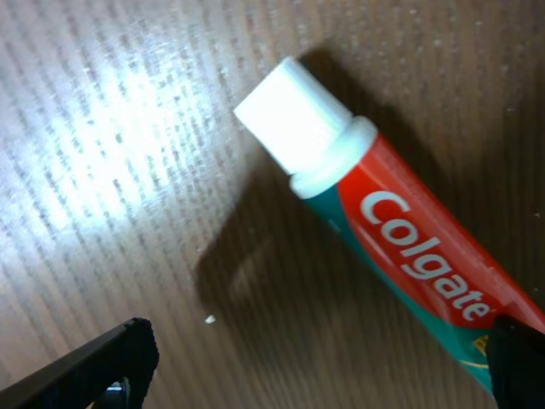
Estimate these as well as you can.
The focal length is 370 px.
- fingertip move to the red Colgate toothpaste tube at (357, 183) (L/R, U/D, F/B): 1.0 centimeters to the right, then 4.3 centimeters up, then 0.0 centimeters back
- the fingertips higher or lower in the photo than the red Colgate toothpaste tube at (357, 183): lower
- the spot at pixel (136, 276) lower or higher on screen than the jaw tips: higher
